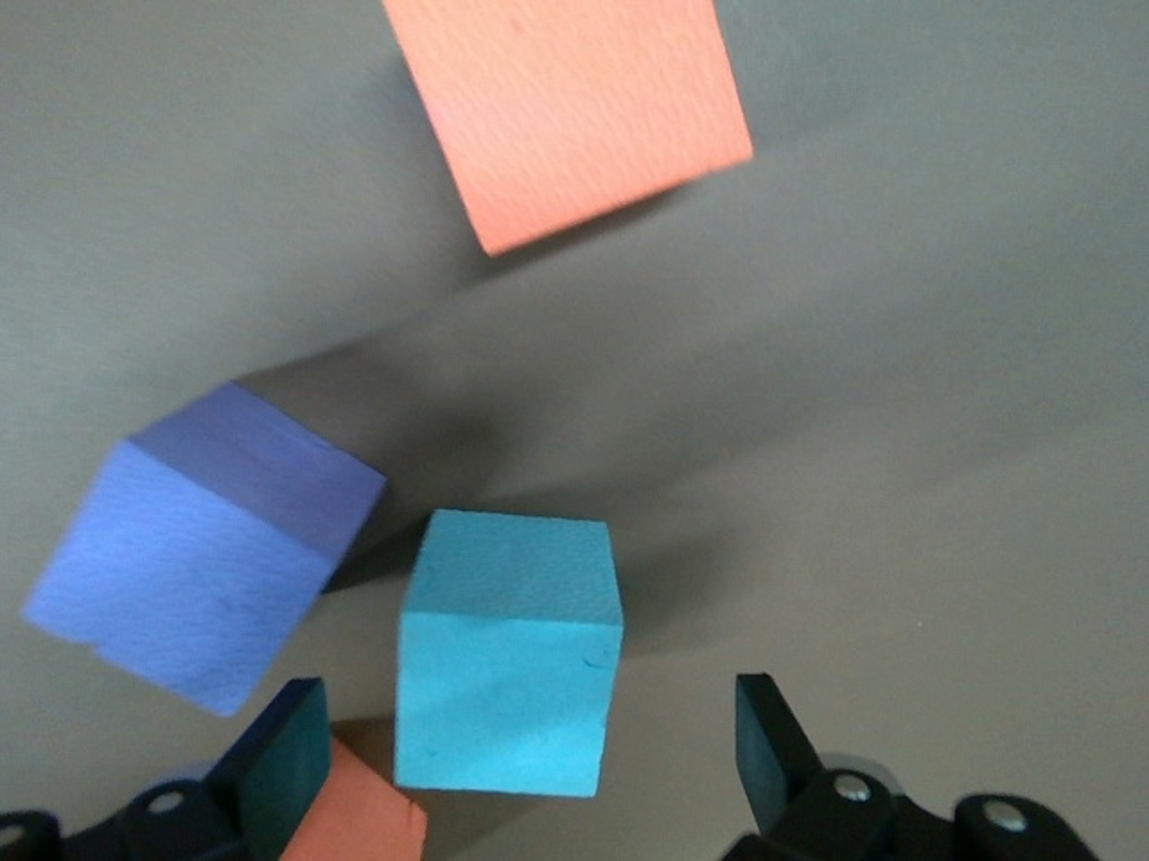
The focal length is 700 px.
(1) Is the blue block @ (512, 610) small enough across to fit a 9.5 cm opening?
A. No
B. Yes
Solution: B
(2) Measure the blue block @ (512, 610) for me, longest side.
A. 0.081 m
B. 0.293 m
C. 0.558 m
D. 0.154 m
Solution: A
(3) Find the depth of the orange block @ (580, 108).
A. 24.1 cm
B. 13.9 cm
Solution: B
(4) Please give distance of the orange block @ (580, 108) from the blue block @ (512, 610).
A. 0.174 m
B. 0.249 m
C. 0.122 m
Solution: C
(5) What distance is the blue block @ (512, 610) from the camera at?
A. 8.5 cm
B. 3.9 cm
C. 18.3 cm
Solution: C
